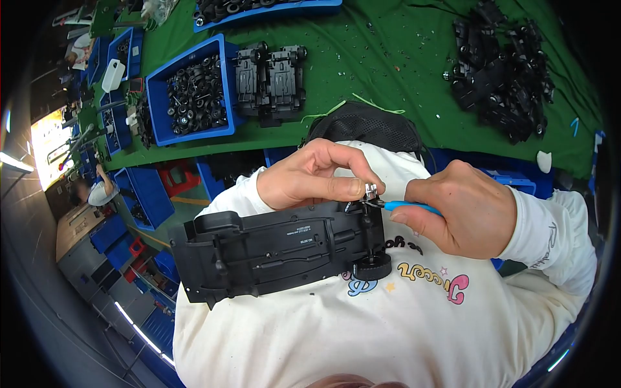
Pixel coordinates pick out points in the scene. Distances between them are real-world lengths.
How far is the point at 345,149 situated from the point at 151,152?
3.975 ft

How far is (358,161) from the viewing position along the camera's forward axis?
185 mm

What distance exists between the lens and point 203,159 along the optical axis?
107.1 cm

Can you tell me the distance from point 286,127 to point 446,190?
1.815ft

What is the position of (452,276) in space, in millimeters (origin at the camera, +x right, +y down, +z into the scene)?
(165, 99, 167)

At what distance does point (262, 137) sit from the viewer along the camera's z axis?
0.65 meters

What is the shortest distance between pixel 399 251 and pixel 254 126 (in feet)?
1.96

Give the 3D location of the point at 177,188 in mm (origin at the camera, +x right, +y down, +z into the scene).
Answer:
(-1548, -17, 2026)

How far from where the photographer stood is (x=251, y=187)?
8.22 inches

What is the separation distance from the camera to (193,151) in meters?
0.81

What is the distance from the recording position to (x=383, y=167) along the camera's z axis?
302 mm

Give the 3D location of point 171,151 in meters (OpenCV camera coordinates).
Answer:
(-0.697, -0.197, 0.846)

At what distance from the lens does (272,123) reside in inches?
23.56

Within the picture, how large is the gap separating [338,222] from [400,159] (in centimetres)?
21.6

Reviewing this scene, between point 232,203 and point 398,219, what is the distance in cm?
18.0

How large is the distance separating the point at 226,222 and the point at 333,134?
0.30m

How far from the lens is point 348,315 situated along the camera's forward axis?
0.14 m

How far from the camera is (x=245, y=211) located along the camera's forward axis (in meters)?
0.22
